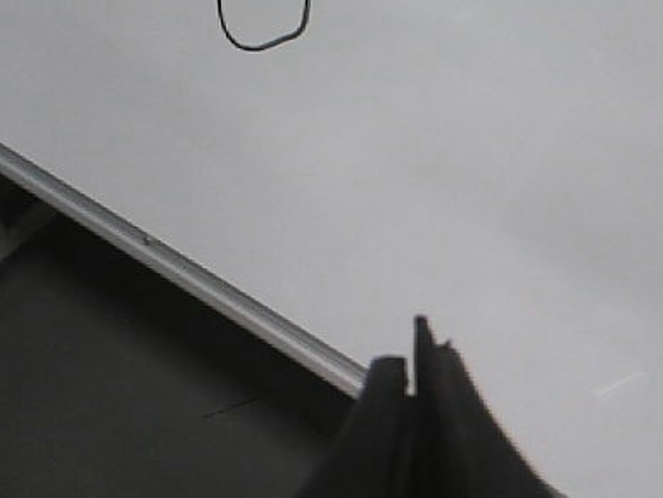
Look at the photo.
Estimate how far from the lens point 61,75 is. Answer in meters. roughly 0.516 m
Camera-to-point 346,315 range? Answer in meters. roughly 0.443 m
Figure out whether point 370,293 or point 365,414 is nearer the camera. point 365,414
